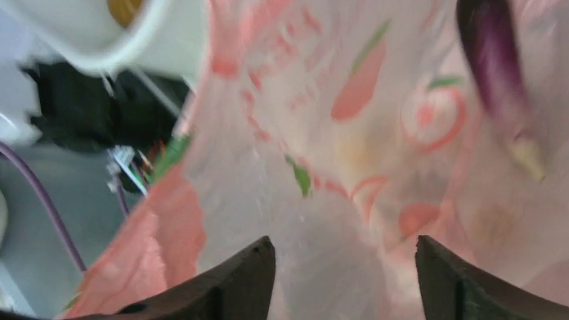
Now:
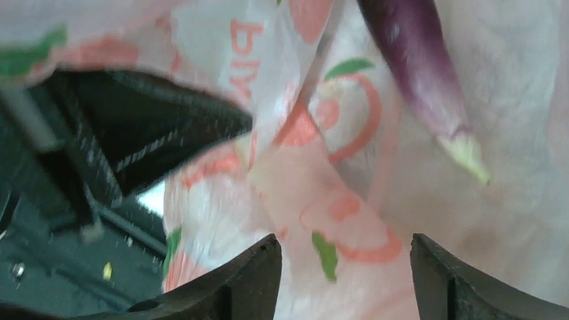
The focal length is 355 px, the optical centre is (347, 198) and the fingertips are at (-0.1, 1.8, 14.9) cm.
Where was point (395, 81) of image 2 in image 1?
[479, 96]
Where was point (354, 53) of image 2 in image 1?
[450, 73]
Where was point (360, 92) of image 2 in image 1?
[450, 103]
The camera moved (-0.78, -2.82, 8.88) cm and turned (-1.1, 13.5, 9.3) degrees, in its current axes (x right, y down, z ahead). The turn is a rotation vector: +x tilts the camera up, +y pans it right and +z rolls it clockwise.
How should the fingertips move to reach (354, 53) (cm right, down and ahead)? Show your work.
Same point in image 1: (450, 73)
Lens distortion: small, but the point shifts too little to triangulate reliably
Depth ≈ 25.1 cm
Right of the camera = (x - centre x) · depth / focal length = (354 - 347) · 25.1 / 355 = 0.5 cm
Down from the camera = (y - centre y) · depth / focal length = (53 - 198) · 25.1 / 355 = -10.3 cm
From the fingertips = (right, down, depth) - fingertips = (0.5, -10.3, 25.1) - (-0.1, 1.8, 14.9) = (0.6, -12.1, 10.2) cm
Between the fingers? no
